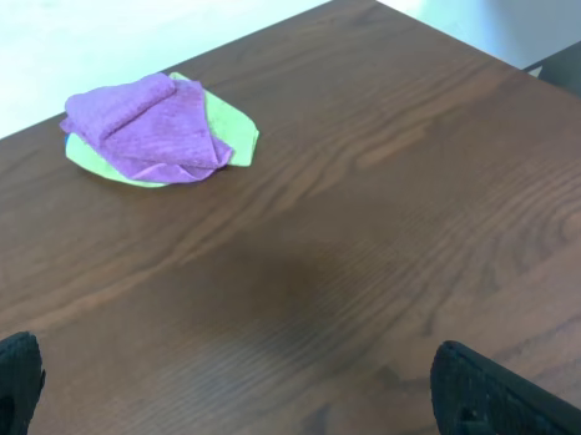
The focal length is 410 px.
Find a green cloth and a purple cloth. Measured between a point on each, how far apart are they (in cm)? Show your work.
Green cloth: at (232, 126), depth ≈ 48.5 cm
Purple cloth: at (139, 120), depth ≈ 45.2 cm
Offset across the image ≈ 10.5 cm
Depth offset = 48.5 - 45.2 = 3.3 cm
Total distance = √(offset across the image² + depth offset²) = √(10.5² + 3.3²) = 11.0 cm
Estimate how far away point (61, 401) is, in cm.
34.2
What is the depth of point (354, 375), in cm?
32.2
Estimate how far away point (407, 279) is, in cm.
36.5
